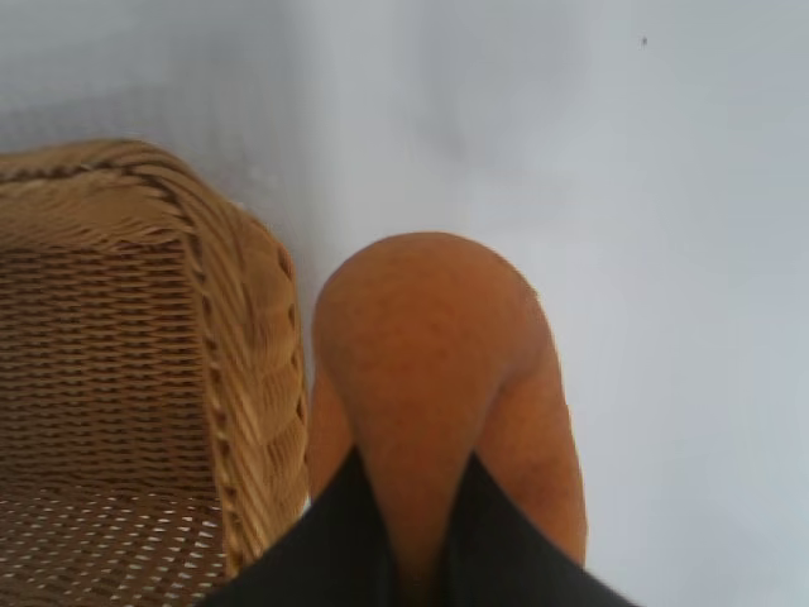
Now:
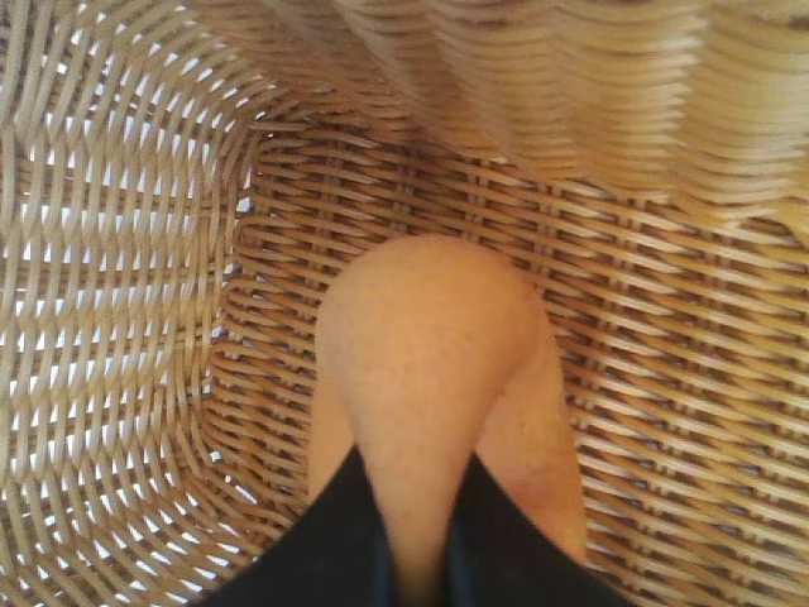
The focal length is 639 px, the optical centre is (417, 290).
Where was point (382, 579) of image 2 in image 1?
on the gripper
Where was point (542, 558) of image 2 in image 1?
on the gripper
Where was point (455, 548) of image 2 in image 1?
on the gripper
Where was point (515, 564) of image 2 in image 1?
on the gripper
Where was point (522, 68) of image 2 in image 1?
out of view
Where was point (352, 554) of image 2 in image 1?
on the gripper
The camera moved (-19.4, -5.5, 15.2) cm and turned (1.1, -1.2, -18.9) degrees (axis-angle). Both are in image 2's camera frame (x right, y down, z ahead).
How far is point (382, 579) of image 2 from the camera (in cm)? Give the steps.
Same point in image 1: it moves with the camera, so can't triangulate
Estimated depth ≈ 6.9 cm
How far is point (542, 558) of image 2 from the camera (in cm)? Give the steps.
Same point in image 1: it moves with the camera, so can't triangulate
Estimated depth ≈ 7.3 cm
